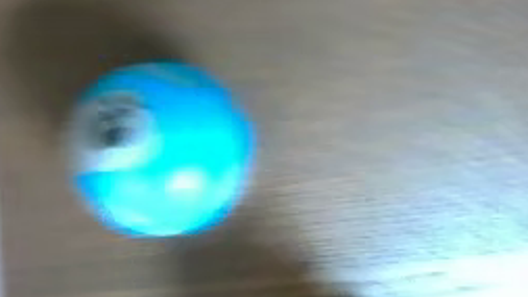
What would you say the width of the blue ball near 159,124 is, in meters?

roughly 0.058 m

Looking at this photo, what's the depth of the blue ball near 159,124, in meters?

roughly 0.208 m

